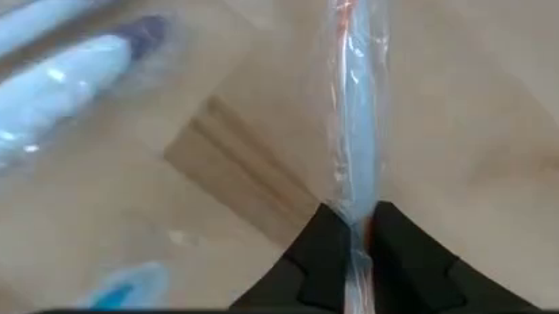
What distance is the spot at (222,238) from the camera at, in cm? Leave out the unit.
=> 12.6
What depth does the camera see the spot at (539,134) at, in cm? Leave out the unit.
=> 13.3
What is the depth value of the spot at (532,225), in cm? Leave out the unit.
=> 13.8
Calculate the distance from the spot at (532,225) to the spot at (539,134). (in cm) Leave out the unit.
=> 3.0
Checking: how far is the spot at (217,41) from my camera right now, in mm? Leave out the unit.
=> 117
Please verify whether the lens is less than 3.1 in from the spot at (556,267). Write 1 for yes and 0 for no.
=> 0
